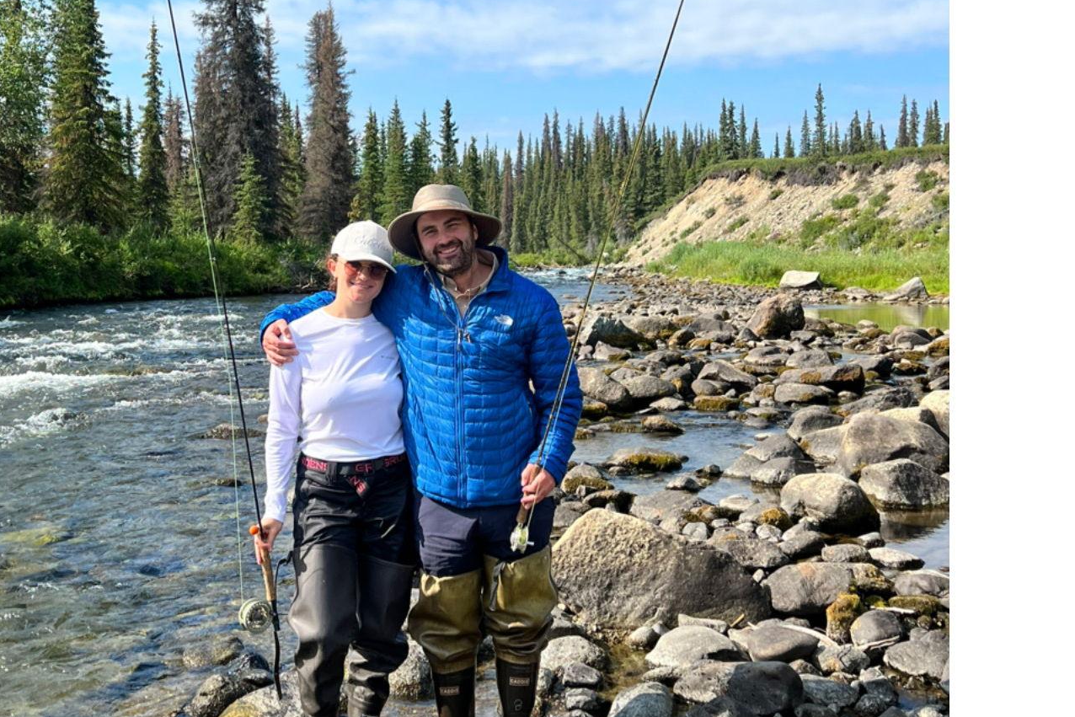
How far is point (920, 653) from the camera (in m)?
5.672
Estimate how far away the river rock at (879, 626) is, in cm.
606.6
